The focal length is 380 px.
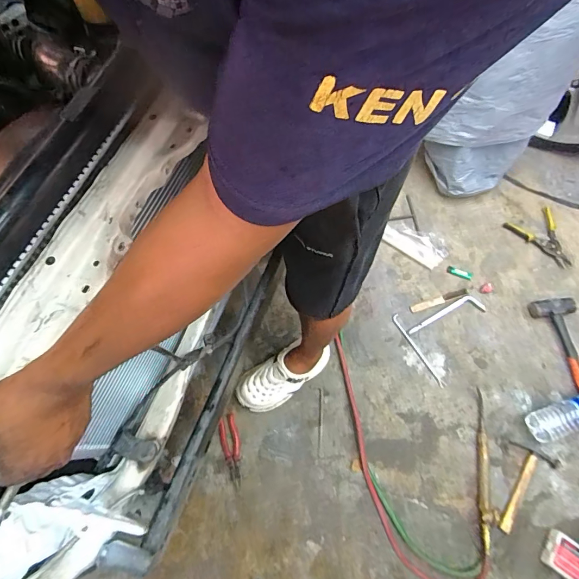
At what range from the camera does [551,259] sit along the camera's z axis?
130.5cm

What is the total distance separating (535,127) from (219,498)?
1447 millimetres

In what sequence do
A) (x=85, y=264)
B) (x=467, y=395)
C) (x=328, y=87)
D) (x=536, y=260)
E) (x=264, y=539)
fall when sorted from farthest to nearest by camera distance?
(x=536, y=260), (x=467, y=395), (x=264, y=539), (x=85, y=264), (x=328, y=87)

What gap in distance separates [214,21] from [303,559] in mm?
1206

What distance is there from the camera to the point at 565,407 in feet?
3.706

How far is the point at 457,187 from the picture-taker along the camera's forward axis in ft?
4.279

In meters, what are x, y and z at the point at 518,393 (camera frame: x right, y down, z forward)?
(0.690, 0.307, 1.170)

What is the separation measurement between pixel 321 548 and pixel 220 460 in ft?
1.134

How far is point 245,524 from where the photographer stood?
3.526ft

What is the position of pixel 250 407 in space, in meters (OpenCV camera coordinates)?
(-0.111, 0.333, 1.129)

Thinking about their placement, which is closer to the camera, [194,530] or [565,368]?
[194,530]

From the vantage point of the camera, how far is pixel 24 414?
34.6 centimetres

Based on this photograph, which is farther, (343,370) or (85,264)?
(343,370)

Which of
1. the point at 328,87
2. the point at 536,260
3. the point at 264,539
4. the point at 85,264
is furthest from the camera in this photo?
the point at 536,260

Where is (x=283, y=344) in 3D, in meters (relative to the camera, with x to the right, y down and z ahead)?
(-0.019, 0.166, 1.214)

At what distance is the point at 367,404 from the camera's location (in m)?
1.165

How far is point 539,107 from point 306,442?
1204mm

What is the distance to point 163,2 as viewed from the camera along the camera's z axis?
19.8 centimetres

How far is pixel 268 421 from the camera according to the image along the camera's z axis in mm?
1162

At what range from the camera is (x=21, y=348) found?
0.396 meters

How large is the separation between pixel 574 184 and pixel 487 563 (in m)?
1.296

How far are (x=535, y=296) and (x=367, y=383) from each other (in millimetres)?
640

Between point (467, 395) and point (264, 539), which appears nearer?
point (264, 539)
